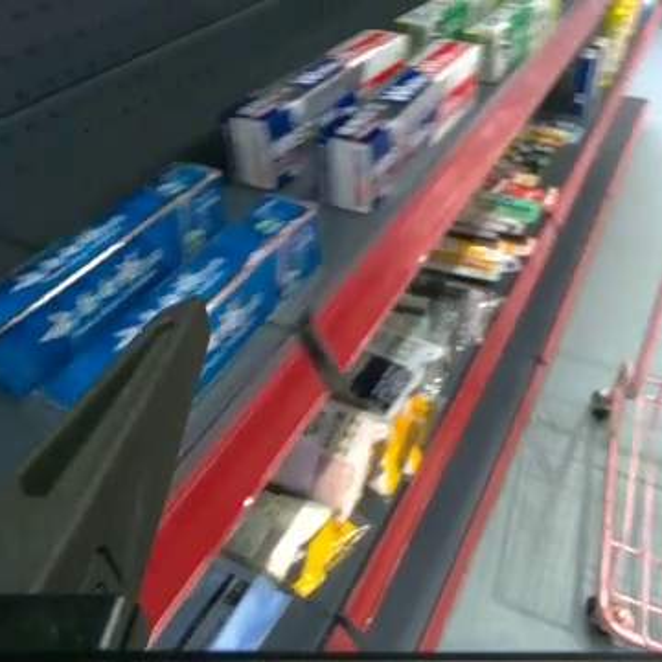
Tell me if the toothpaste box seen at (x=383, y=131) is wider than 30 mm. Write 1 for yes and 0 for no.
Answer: 1
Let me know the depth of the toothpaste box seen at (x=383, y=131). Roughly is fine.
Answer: 425 mm
